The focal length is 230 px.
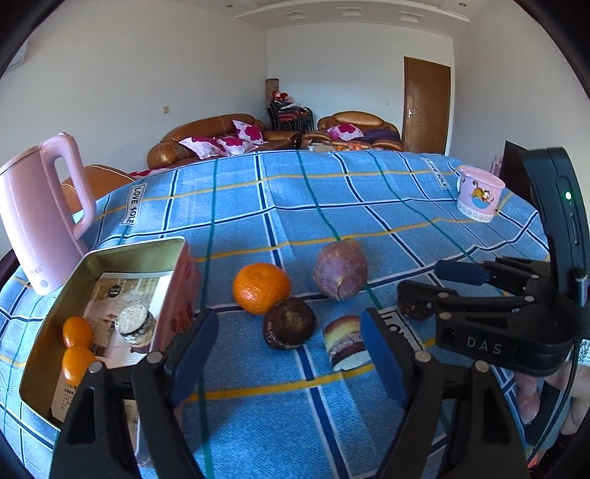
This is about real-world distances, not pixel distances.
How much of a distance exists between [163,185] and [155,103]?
249.0cm

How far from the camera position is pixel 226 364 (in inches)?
5.76

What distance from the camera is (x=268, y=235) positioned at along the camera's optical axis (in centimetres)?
27.6

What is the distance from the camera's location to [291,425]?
0.11m

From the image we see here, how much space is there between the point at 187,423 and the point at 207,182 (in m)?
0.35

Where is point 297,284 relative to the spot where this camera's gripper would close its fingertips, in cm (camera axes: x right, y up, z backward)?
(0.9, 0.4, -8.1)

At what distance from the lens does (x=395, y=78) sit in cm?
277.2

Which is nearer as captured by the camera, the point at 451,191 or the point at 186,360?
the point at 186,360

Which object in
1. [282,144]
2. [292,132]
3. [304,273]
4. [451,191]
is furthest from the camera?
[292,132]

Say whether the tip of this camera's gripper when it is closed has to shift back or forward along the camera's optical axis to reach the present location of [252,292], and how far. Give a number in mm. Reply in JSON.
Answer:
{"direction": "forward", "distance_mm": 39}

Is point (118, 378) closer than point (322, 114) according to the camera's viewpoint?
Yes

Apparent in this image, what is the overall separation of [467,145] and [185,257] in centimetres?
423.1

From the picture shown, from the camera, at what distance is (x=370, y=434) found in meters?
0.10

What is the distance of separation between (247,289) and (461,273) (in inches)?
7.04

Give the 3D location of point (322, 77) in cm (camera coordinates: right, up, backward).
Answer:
(62.1, 319.3, -320.0)

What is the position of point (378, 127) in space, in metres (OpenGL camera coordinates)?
(1.461, 2.019, -3.055)

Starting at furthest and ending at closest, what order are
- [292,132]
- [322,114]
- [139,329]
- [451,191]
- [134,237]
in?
[322,114] → [292,132] → [451,191] → [134,237] → [139,329]

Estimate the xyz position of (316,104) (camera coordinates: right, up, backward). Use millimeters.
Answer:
(520, 2754, -3530)

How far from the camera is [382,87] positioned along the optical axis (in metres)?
2.96

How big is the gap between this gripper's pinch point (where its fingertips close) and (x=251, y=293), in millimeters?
48

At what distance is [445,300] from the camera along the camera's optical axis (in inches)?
4.36

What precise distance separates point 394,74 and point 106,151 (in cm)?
441.3

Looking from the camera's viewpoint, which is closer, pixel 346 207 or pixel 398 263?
pixel 398 263

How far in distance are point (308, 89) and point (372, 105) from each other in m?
1.23

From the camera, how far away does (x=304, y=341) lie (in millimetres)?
151

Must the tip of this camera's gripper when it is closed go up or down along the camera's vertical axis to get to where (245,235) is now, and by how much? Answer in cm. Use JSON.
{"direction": "up", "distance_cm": 5.5}

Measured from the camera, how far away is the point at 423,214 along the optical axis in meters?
0.30
